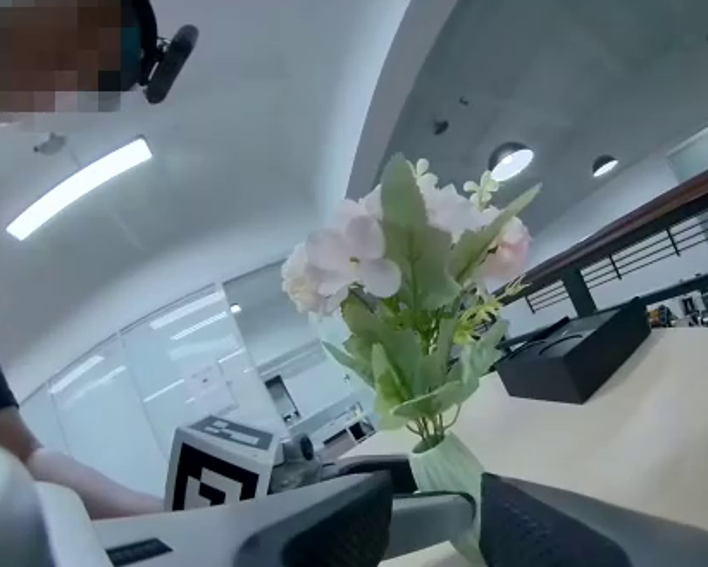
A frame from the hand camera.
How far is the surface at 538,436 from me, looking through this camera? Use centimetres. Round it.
26 cm
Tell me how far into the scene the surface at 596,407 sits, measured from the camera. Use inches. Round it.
9 in
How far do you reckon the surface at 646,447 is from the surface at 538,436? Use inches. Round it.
6 in
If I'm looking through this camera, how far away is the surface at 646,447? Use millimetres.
113 mm
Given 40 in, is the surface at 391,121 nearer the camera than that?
no
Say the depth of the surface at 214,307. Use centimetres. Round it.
252 cm
